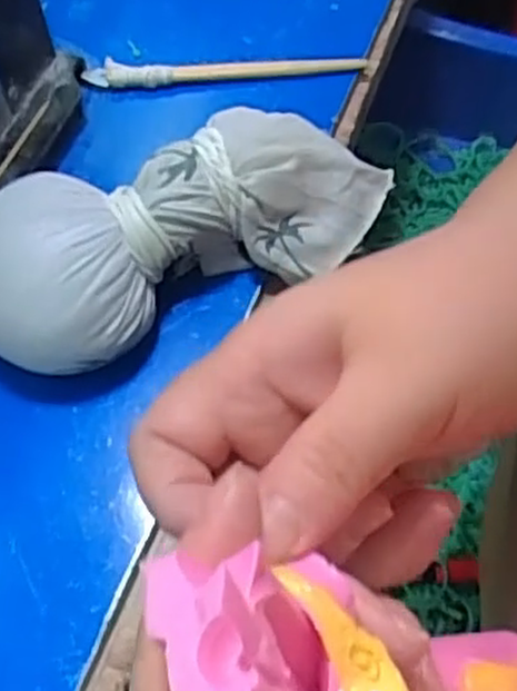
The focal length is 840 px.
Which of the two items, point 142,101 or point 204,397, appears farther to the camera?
point 142,101

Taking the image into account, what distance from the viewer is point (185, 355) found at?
0.285 metres

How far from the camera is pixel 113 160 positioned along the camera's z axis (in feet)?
1.073

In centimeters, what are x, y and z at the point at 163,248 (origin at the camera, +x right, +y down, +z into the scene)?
(-3.1, -3.2, 26.9)

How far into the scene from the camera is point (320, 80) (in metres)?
0.338

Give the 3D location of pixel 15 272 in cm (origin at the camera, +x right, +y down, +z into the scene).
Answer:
(-7.3, -2.2, 24.7)

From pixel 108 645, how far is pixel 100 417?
6.9 centimetres

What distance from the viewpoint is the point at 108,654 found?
0.805ft

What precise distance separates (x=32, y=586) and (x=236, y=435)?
91mm

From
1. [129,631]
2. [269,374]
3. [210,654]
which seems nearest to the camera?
[210,654]

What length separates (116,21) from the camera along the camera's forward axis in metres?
0.358

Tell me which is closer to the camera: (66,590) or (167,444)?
(167,444)

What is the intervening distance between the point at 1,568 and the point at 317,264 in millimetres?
140

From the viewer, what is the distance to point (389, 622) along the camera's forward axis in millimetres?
176

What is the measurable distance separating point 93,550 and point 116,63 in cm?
19.7

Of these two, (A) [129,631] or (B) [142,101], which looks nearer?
(A) [129,631]

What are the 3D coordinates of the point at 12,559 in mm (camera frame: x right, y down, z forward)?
(-74, 64, 252)

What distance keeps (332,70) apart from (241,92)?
38 mm

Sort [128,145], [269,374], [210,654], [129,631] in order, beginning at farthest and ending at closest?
1. [128,145]
2. [129,631]
3. [269,374]
4. [210,654]

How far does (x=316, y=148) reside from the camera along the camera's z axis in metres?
0.285

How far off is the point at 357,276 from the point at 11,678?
0.149 m

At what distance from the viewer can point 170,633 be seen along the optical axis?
0.133 m

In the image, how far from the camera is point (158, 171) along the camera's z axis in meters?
0.267
